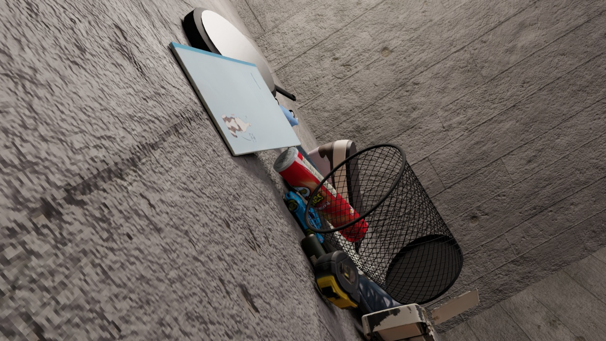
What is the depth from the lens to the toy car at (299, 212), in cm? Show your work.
Opposite edges: (289, 191), (323, 241)
Real size across the line of sight ≈ 10.5 cm
Size in the image = √((323 − 289)² + (241 − 191)²) = 60 px
Focal length ≈ 430 px
Depth = focal length × real size ÷ size in the image = 430 × 10.5 ÷ 60 = 75.2 cm
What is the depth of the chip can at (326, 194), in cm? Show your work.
Opposite edges: (280, 154), (363, 237)
Real size across the line of sight ≈ 21.0 cm
Size in the image = √((363 − 280)² + (237 − 154)²) = 117 px
Depth = focal length × real size ÷ size in the image = 430 × 21.0 ÷ 117 = 77.2 cm
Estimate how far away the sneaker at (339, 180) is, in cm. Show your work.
Opposite edges: (349, 139), (357, 211)
Real size across the line of sight ≈ 17.0 cm
Size in the image = √((357 − 349)² + (211 − 139)²) = 72 px
Depth = focal length × real size ÷ size in the image = 430 × 17.0 ÷ 72 = 101.5 cm
